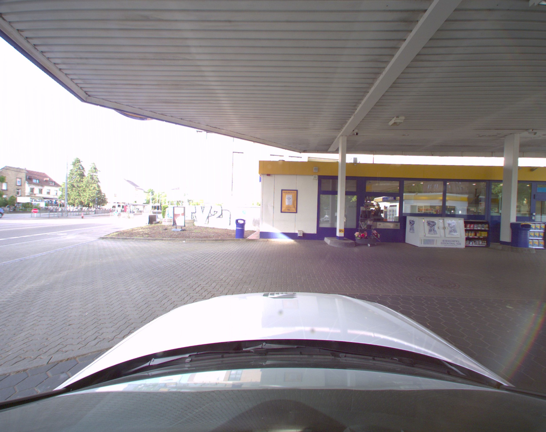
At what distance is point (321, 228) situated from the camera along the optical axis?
9.33 m

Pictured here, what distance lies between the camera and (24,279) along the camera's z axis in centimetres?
479

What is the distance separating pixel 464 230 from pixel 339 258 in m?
6.02

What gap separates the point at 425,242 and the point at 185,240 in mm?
10414

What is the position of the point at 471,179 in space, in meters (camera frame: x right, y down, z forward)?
(8.67, -1.55, 9.09)

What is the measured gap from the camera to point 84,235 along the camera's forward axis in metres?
13.5

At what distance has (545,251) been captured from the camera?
7.98m

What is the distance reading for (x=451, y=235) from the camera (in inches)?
323

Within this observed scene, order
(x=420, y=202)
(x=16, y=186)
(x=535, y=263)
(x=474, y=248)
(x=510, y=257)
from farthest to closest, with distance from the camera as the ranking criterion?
(x=16, y=186) → (x=420, y=202) → (x=474, y=248) → (x=510, y=257) → (x=535, y=263)

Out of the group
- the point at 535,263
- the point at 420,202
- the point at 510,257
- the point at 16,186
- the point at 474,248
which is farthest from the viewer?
the point at 16,186

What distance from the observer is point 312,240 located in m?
9.23

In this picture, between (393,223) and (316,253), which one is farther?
(393,223)

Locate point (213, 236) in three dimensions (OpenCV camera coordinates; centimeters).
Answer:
(-320, 108, 1033)

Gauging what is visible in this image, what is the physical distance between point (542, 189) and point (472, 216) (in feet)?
10.6

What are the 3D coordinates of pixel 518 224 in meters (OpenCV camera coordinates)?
(9.26, 0.38, 7.82)

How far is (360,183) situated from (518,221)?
592 cm

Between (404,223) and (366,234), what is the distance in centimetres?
175

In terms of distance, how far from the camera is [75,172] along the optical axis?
62.8 metres

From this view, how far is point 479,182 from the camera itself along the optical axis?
9.69 m

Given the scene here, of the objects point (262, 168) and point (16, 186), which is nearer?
point (262, 168)

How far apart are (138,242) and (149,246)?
1.72m

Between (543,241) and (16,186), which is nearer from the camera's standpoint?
(543,241)

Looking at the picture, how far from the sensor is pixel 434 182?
10115mm
